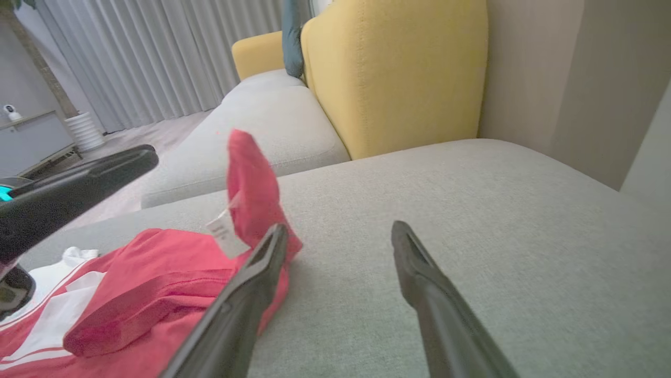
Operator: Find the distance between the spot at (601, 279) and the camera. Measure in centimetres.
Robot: 21.0 centimetres
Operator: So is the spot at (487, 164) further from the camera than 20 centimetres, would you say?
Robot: yes
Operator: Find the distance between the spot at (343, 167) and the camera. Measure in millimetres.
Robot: 471 millimetres
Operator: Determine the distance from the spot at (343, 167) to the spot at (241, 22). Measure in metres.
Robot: 3.564 metres
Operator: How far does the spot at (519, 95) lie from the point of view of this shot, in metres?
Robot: 0.507 metres
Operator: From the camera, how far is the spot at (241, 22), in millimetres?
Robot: 3045 millimetres
